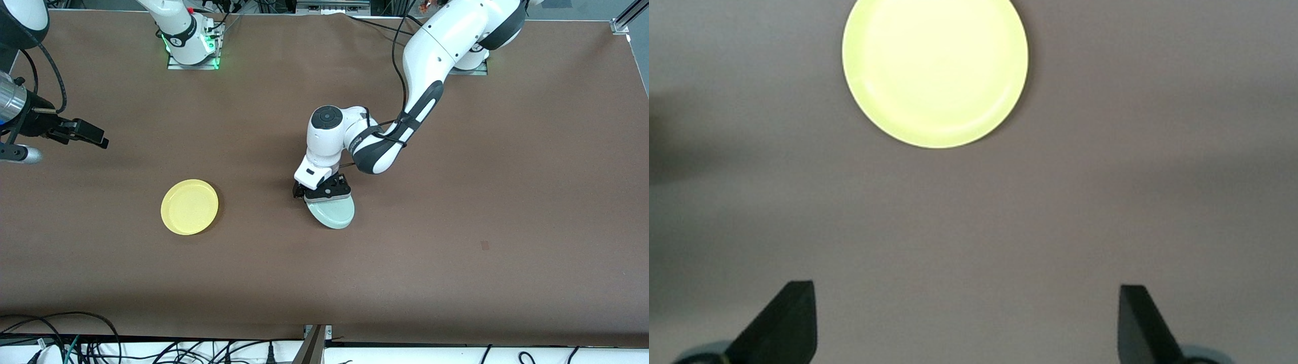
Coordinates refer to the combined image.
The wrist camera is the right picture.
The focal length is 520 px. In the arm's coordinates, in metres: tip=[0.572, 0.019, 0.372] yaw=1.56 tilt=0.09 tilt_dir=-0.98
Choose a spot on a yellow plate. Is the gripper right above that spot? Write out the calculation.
Yellow plate: at (934, 52)
Spot straight below the gripper: (1020, 106)
Offset right in the image ≈ -0.087 m
Offset up in the image ≈ 0.057 m
Image right, in the arm's axes = (cos(yaw), sin(yaw)) = (cos(1.56), sin(1.56)) = (0.011, 1.000)
Image up, in the arm's axes = (-sin(yaw), cos(yaw)) = (-1.000, 0.011)
Move = offset right * image right + offset up * image up = -0.087 * (0.011, 1.000) + 0.057 * (-1.000, 0.011) = (-0.058, -0.086) m
Goal = tip + move = (0.572, 0.019) + (-0.058, -0.086) = (0.514, -0.067) m
Length of the move = sqrt((-0.058)^2 + (-0.086)^2) = 0.104 m
Lined up (within 0.02 m)? 0.104 >= 0.02, so no
